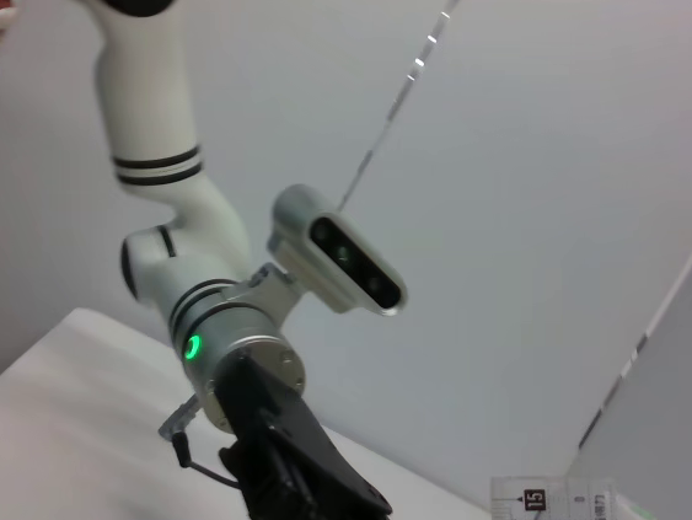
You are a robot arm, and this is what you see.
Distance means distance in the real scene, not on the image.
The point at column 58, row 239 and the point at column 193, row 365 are 18.9 in apart.
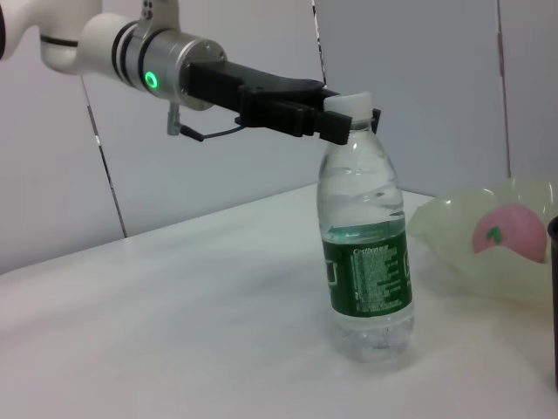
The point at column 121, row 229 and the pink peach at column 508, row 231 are 23.7 in apart.
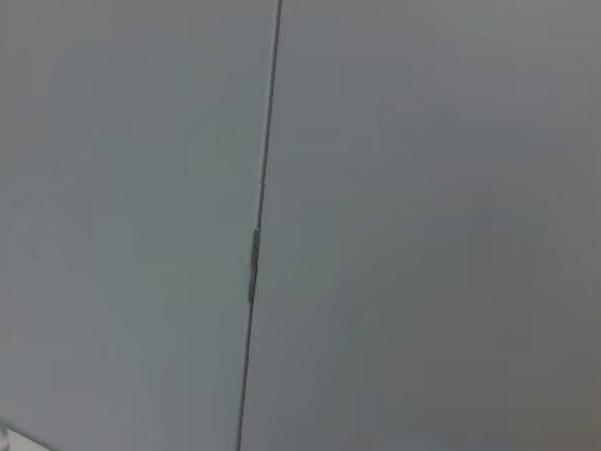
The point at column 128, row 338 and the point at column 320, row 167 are 8.9 in apart.
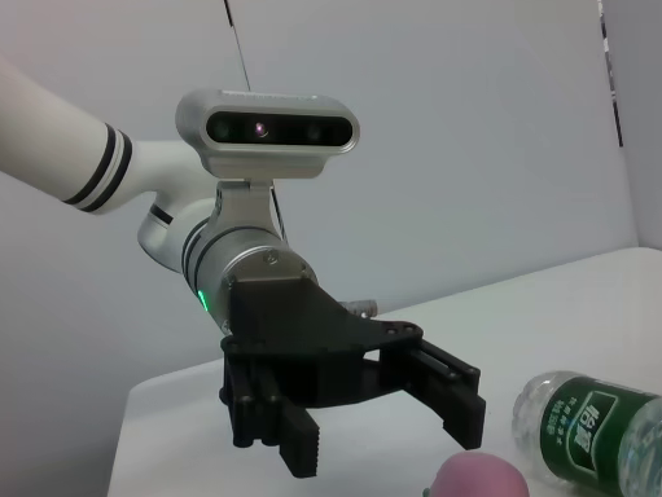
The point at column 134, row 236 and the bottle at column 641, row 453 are 23.1 in apart.
